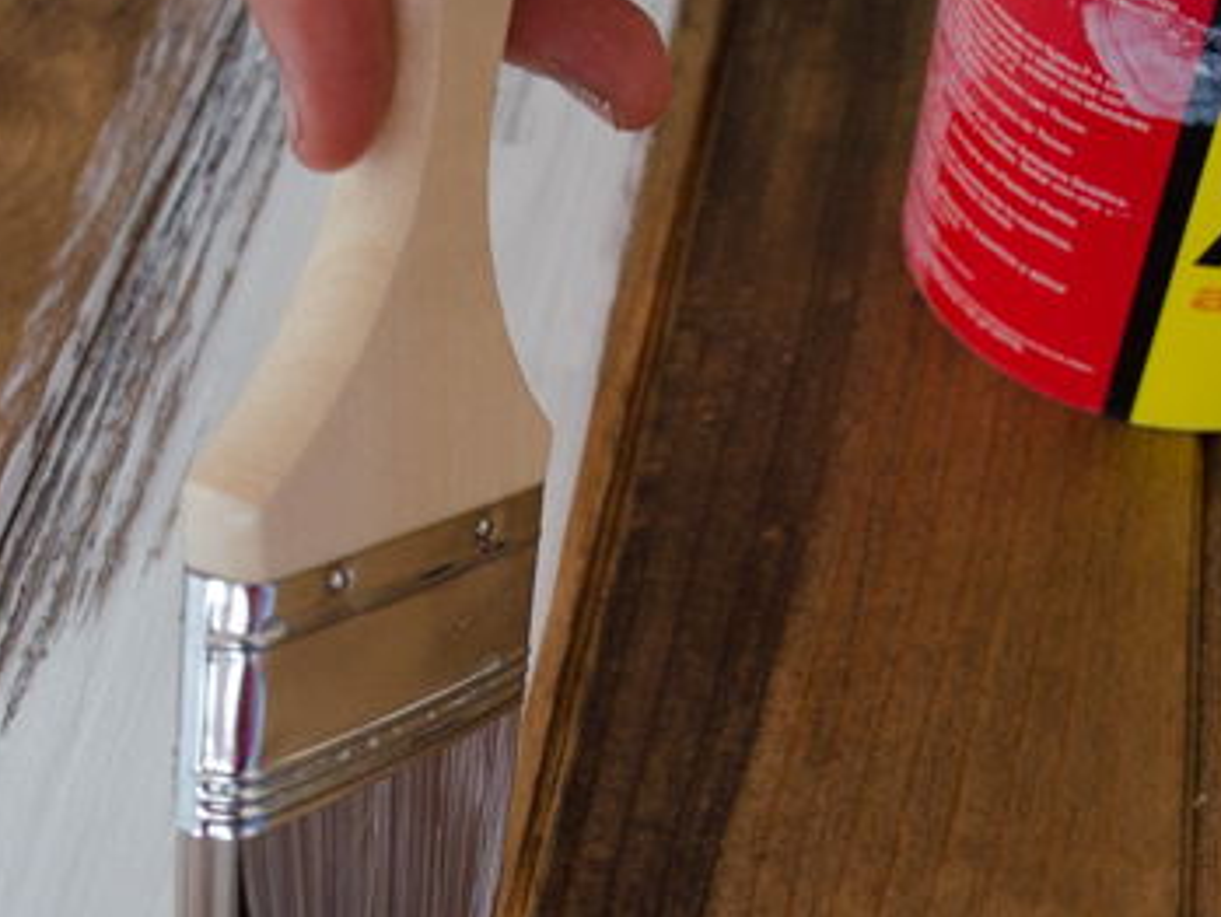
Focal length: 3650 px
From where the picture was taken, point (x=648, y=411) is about 62.6 centimetres away.
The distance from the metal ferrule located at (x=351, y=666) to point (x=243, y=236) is 17.0 centimetres.
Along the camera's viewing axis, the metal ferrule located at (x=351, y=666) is 50.0 centimetres out.
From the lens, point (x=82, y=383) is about 62.4 centimetres away.
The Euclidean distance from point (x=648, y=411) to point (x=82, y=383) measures 9.7 centimetres.
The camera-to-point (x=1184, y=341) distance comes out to 61.1 centimetres.
